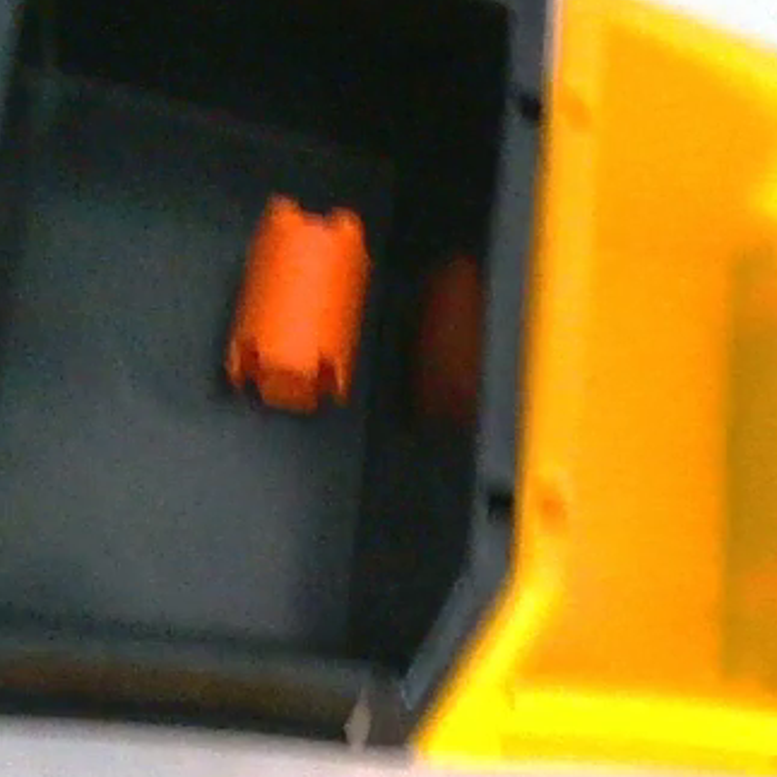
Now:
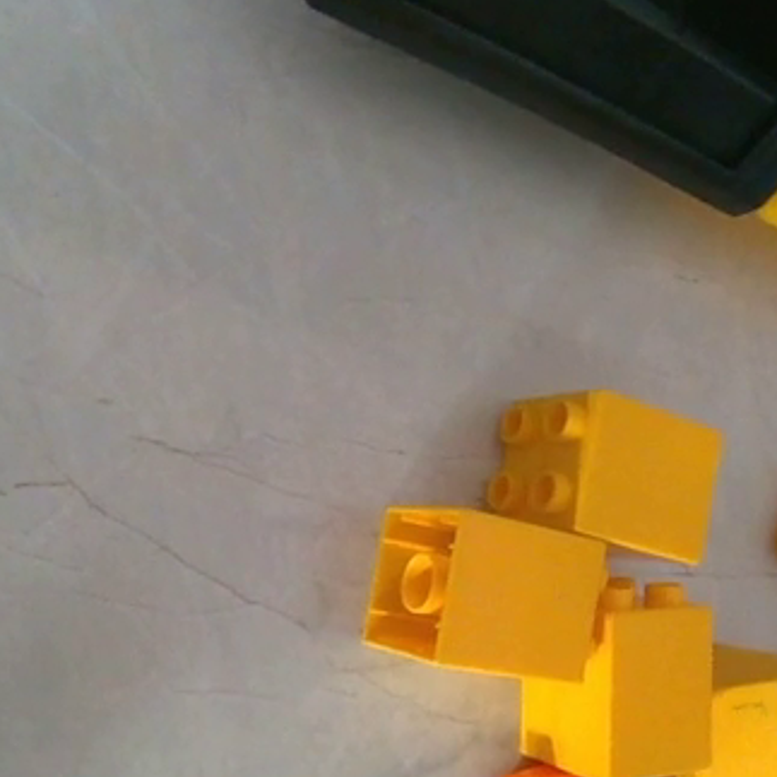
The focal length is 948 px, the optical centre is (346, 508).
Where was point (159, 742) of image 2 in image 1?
out of view
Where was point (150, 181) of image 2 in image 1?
out of view
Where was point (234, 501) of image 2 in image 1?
out of view
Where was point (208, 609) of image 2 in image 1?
out of view
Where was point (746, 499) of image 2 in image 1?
out of view
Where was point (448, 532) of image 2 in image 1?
out of view
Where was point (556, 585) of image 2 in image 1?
out of view
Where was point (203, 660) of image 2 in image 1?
out of view
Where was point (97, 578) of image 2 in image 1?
out of view
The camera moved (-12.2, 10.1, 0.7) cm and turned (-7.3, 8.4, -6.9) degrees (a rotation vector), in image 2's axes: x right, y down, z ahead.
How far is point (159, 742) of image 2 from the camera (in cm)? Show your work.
Same point in image 1: out of view, so can't triangulate
Depth: about 19.2 cm
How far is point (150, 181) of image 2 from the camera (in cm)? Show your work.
Same point in image 1: out of view, so can't triangulate
Depth: about 18.9 cm
